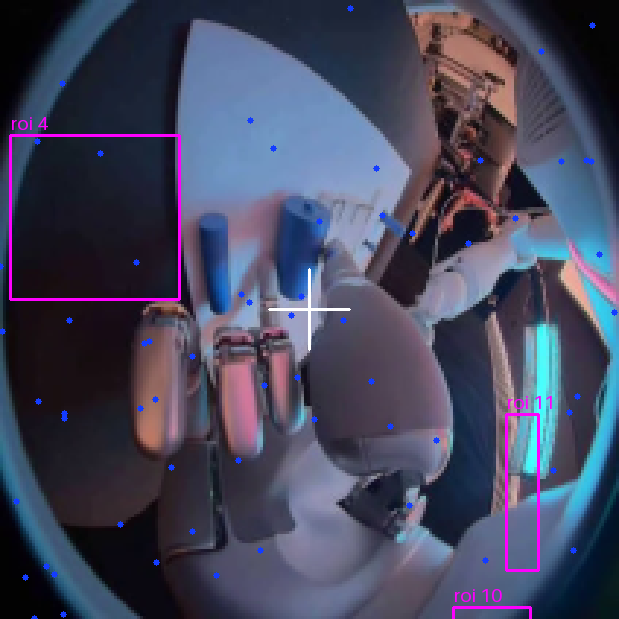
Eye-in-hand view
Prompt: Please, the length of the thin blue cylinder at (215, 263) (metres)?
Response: 0.048

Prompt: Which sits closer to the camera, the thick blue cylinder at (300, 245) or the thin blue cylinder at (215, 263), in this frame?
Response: thin blue cylinder

